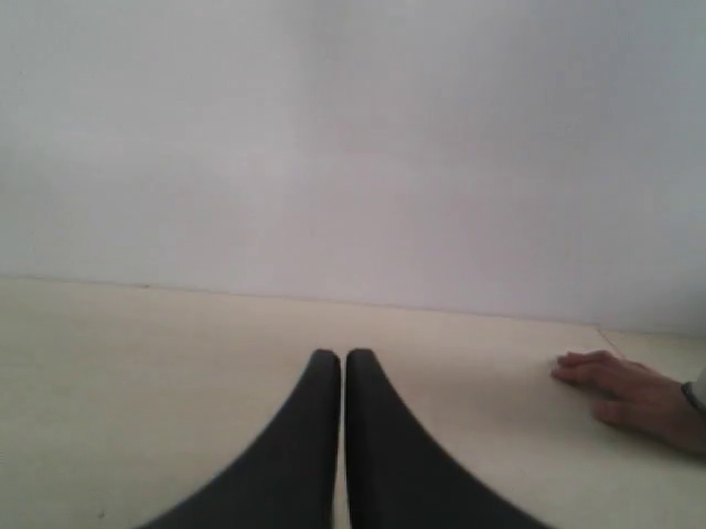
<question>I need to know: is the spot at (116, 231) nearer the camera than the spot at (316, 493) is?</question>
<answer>No.</answer>
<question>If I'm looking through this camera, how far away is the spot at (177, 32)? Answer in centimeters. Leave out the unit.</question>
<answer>56.7</answer>
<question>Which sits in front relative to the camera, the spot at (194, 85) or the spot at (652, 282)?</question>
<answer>spot at (194, 85)</answer>
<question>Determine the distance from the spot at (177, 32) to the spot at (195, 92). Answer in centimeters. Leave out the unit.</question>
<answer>6.1</answer>
